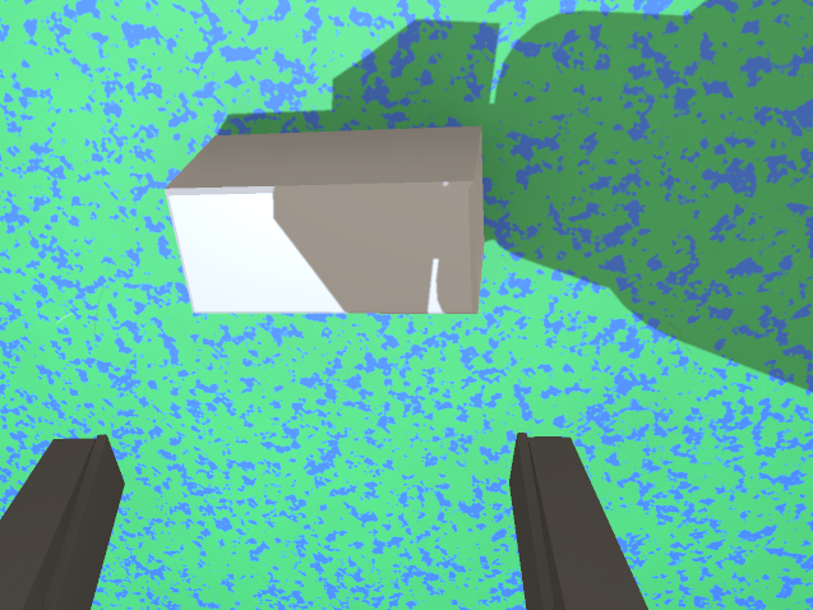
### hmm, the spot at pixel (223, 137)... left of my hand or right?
Left for the spot at pixel (223, 137).

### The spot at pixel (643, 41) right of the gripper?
Yes.

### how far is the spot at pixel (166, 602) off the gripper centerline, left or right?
It comes to 80 mm to the left.

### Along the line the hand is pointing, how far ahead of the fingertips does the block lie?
Approx. 79 mm.

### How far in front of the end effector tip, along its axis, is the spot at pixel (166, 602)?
Looks like 91 mm.

